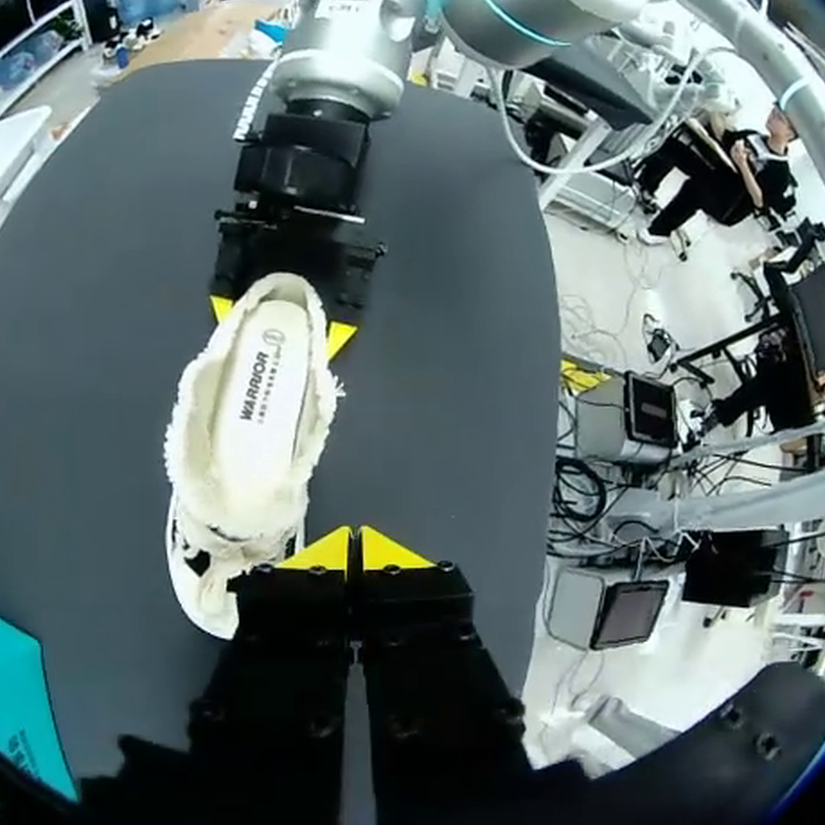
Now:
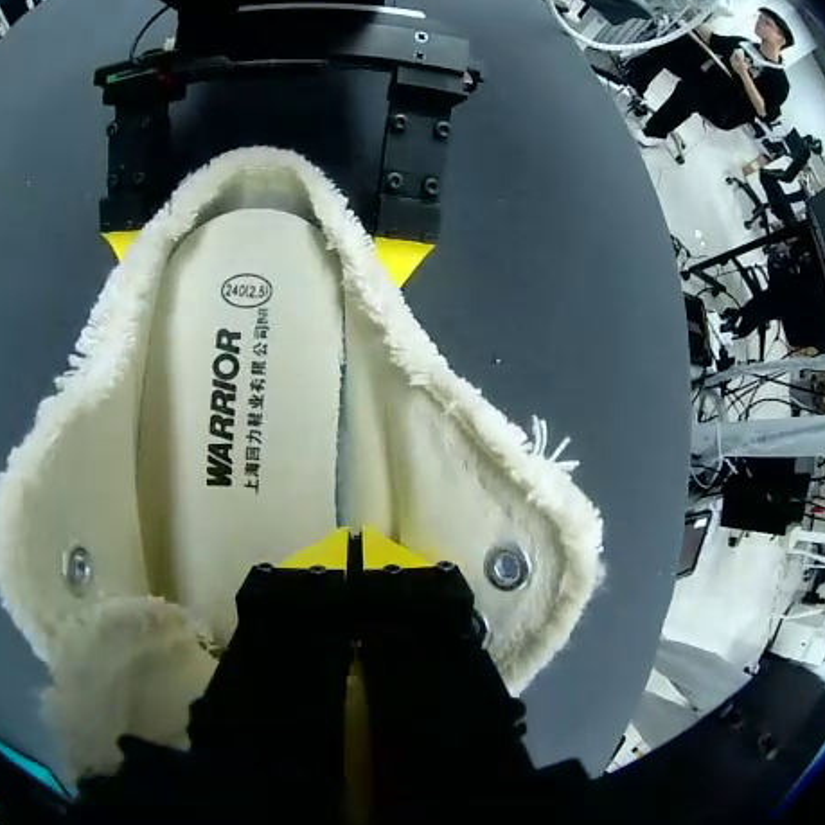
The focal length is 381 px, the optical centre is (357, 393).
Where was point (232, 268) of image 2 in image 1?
[269, 326]
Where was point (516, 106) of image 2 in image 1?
[449, 238]
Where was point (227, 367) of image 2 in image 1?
[259, 368]
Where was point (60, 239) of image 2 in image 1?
[174, 287]
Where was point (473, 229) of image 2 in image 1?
[394, 319]
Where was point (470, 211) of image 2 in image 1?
[394, 309]
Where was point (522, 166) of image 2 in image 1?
[437, 281]
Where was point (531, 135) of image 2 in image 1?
[452, 259]
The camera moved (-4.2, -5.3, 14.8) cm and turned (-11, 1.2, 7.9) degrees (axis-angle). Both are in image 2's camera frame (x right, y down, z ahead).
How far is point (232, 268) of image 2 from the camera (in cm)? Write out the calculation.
Same point in image 1: (269, 326)
Lens distortion: too large to triangulate
Depth ≈ 11.4 cm
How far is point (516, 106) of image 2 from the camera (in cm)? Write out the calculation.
Same point in image 1: (449, 238)
Lens distortion: too large to triangulate
Depth ≈ 17.5 cm
